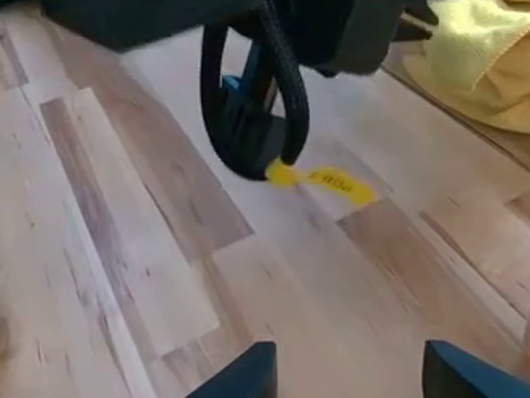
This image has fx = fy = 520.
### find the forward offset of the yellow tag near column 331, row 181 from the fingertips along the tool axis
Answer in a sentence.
To be level with the yellow tag near column 331, row 181, the gripper must still advance 239 millimetres.

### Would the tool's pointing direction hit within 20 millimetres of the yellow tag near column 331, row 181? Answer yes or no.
Yes

